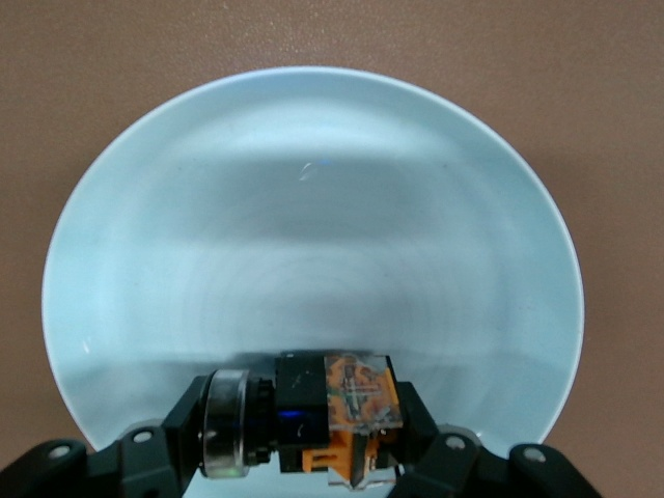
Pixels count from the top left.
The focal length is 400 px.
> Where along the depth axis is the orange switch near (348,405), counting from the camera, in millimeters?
The orange switch near (348,405) sits about 132 millimeters away.
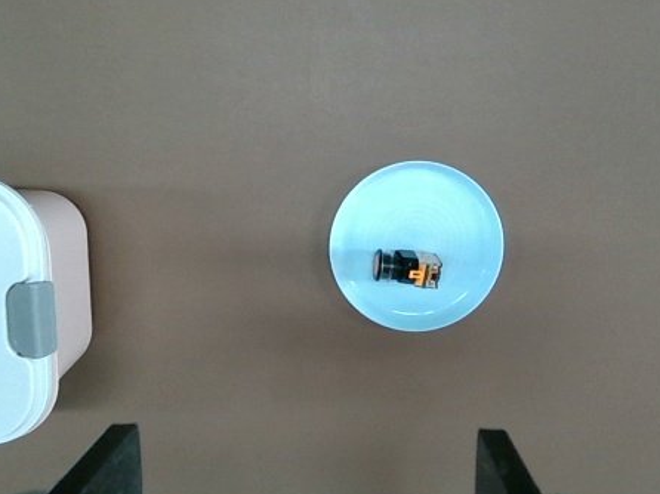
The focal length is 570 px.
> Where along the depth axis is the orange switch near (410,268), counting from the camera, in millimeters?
The orange switch near (410,268) sits about 593 millimeters away.
